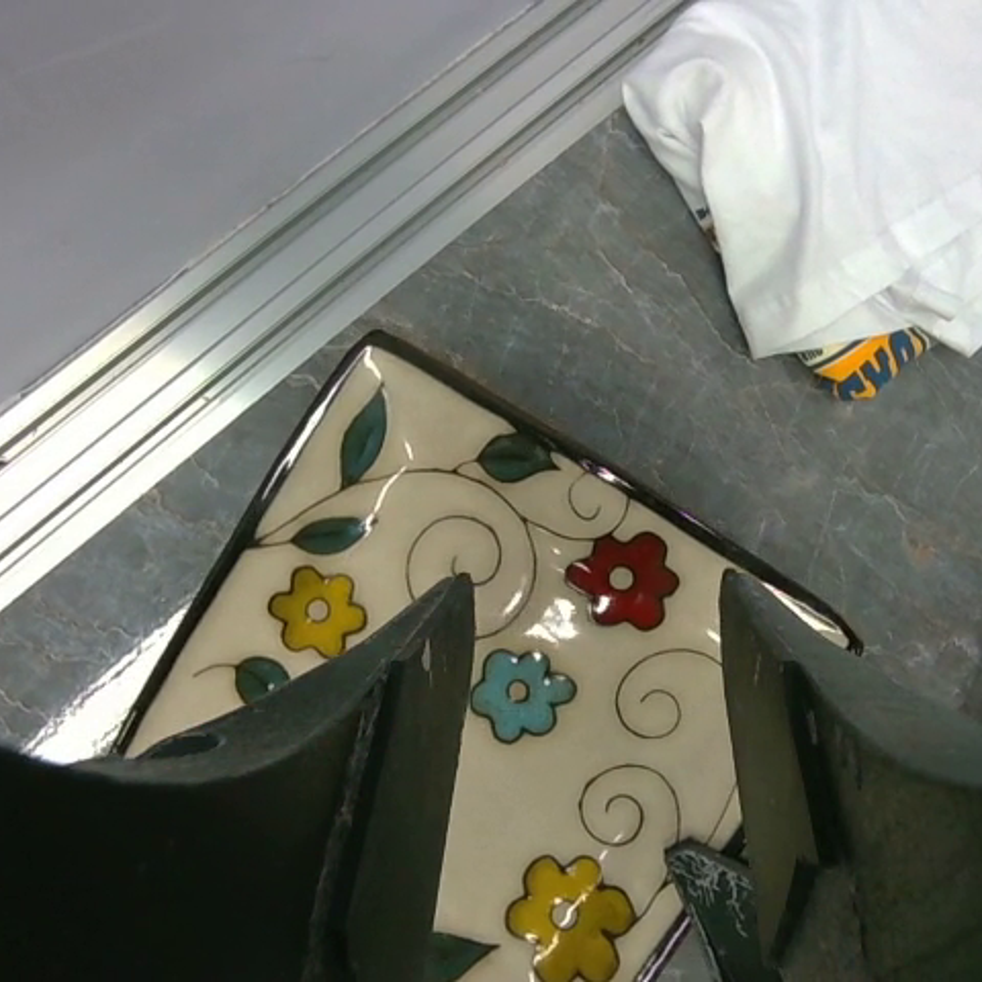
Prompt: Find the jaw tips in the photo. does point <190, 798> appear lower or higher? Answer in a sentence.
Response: Point <190, 798> is lower in the photo.

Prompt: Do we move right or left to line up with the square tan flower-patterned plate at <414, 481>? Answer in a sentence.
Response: To line up with the square tan flower-patterned plate at <414, 481>, the gripper must shift left.

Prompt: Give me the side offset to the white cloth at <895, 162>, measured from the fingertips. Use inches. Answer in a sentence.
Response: The side-to-side move that centers the gripper on the white cloth at <895, 162> is 5.3in to the right.

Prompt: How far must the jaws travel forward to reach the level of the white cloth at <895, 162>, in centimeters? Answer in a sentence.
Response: The approach-axis offset between the TCP and the white cloth at <895, 162> is 27.1cm.

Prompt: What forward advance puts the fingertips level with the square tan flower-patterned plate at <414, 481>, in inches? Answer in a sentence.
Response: The approach depth from the fingertips to the square tan flower-patterned plate at <414, 481> is about 4.2in.

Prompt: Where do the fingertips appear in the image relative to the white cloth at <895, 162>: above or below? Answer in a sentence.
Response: In the image, the fingertips are below the white cloth at <895, 162>.

